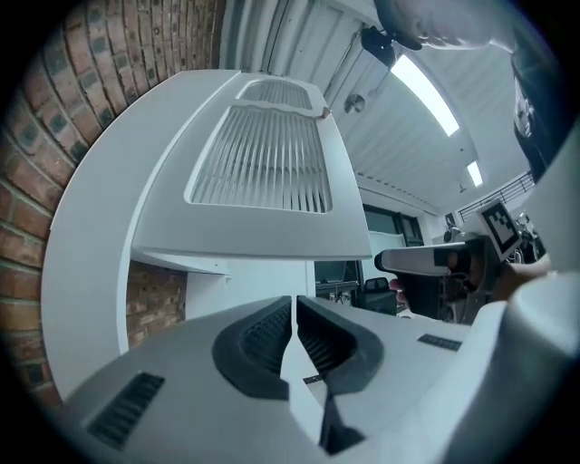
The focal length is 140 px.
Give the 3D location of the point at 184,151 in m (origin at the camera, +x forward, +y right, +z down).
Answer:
(0.152, -0.159, -0.116)

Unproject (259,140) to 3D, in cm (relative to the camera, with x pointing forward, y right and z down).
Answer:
(20.5, -5.7, -15.4)

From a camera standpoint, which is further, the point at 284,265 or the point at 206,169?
the point at 284,265

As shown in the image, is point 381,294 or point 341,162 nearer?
point 341,162

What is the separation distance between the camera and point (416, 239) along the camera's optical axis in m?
2.784

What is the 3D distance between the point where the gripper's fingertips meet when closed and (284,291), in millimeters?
1308

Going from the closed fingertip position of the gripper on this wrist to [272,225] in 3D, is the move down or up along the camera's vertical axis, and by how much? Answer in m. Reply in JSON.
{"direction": "up", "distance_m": 0.060}

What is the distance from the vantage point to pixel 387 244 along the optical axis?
2484 mm

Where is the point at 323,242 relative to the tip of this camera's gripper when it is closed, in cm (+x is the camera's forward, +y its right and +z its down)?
(4.6, 2.8, -4.0)

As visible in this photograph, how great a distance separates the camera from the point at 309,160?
0.209 meters

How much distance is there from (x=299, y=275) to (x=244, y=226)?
4.461ft

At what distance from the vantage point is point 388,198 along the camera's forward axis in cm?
239.4

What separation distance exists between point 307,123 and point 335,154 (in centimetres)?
10.5

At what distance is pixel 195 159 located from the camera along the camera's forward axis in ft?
0.507

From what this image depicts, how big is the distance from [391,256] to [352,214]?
7.7 cm

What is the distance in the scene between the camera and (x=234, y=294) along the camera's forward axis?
111.5cm

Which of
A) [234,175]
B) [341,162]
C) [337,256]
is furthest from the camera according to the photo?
[341,162]

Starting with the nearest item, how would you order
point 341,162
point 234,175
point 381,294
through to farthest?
point 234,175 < point 341,162 < point 381,294

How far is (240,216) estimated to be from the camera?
144 millimetres

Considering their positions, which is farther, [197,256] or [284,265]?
[284,265]

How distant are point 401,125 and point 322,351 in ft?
7.621

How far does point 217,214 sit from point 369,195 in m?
2.706

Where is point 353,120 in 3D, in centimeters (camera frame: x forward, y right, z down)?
(129.6, 73.3, -133.8)

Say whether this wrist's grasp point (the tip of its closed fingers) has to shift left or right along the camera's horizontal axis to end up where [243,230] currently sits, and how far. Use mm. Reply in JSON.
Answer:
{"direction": "left", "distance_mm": 60}

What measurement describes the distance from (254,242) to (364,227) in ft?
0.492

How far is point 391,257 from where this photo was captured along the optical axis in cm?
13.3

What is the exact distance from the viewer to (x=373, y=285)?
1.568 m
